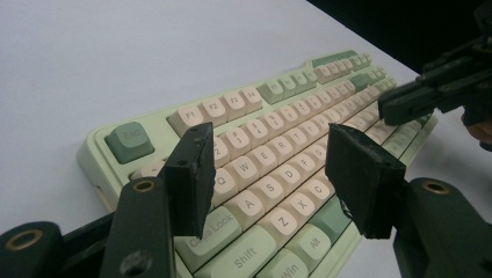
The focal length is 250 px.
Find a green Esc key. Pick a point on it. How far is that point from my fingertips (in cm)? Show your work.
Where the fingertips would meet: at (268, 143), depth ≈ 11.2 cm
Green Esc key: at (130, 146), depth ≈ 12.9 cm
Ahead = object depth - fingertip depth = 12.9 - 11.2 = 1.7 cm
Right of the fingertips ≈ -6.9 cm
Down from the fingertips ≈ 0.2 cm
Distance = √(ahead² + right² + down²) = √(1.7² + (-6.9)² + 0.2²) = 7.1 cm
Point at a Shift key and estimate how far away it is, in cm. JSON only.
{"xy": [241, 260], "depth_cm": 11.6}
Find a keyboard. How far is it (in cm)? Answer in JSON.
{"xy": [281, 233], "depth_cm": 13.1}
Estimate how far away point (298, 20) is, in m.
0.47
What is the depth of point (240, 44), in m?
0.33
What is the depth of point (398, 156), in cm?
22.0
